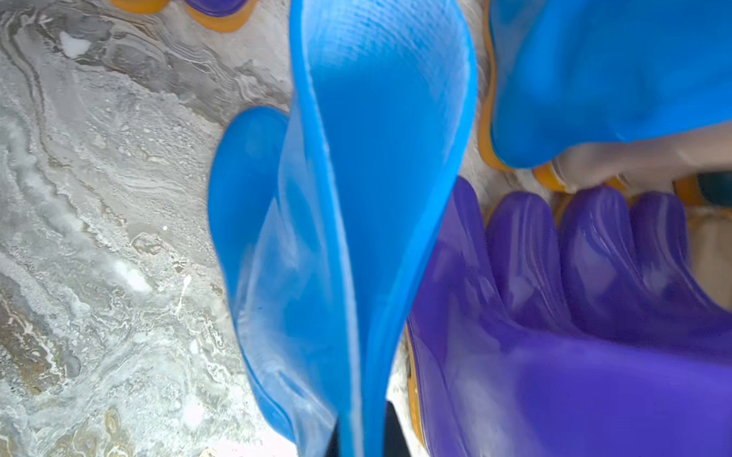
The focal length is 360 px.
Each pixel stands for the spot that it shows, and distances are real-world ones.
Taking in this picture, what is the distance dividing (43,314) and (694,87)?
16.81 inches

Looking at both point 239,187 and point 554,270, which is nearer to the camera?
point 239,187

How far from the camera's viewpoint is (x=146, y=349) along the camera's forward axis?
0.286 meters

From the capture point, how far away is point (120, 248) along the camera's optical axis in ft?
0.936

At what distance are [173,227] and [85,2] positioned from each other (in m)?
0.186

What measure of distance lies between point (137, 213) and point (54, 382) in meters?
0.126

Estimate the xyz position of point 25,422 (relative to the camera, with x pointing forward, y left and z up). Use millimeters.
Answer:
(263, 241, -128)

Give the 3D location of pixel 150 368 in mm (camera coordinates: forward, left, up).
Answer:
(286, 167, -101)

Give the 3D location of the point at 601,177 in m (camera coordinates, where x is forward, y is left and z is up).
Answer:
(0.337, -0.222, 0.045)

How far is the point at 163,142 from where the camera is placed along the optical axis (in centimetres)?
29.7

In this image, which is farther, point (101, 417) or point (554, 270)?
point (554, 270)

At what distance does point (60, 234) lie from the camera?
0.902 feet

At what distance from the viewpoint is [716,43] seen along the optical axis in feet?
0.518

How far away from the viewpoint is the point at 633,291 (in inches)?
13.07

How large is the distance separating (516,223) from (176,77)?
1.062ft

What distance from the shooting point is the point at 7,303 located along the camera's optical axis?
0.866ft

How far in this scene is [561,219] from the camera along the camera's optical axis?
0.382m

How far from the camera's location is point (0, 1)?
10.72 inches

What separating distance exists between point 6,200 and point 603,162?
0.482 meters

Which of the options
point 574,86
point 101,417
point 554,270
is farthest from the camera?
point 554,270

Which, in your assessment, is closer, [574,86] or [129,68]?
[574,86]

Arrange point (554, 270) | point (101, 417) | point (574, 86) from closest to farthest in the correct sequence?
1. point (574, 86)
2. point (101, 417)
3. point (554, 270)

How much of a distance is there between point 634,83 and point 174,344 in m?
0.359
